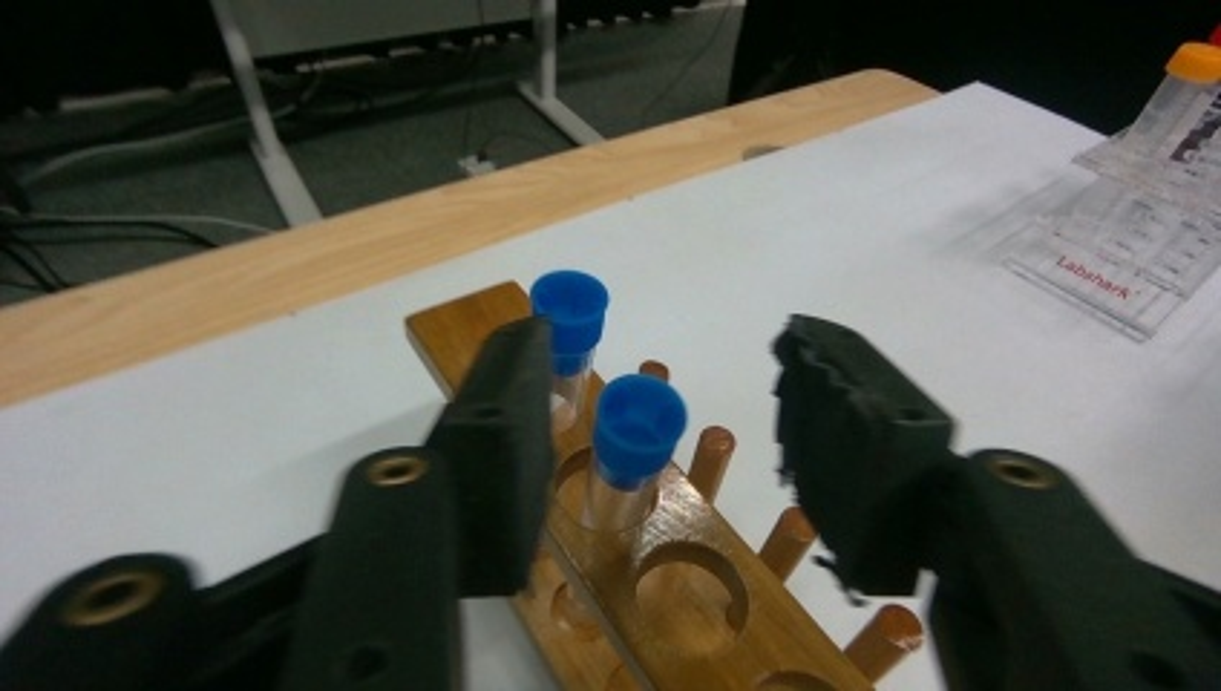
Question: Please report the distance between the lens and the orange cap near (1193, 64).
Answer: roughly 29.1 cm

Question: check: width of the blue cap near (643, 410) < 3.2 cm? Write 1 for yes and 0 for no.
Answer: 1

